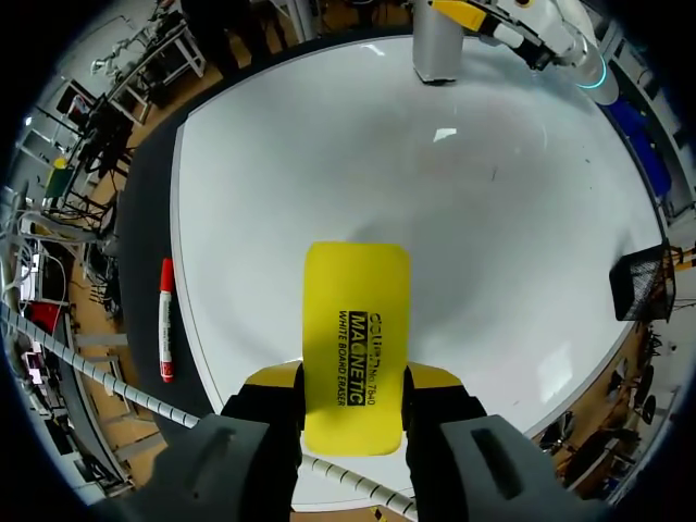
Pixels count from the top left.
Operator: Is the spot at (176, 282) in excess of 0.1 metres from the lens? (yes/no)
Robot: Yes
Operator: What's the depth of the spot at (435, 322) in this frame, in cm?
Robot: 16.7 centimetres
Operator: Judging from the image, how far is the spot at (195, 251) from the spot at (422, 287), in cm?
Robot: 22.3 centimetres
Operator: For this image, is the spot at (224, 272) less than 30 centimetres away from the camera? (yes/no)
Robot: Yes
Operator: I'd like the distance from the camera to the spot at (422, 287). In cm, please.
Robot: 17.2 centimetres
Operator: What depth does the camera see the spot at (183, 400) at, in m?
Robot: 0.179 metres
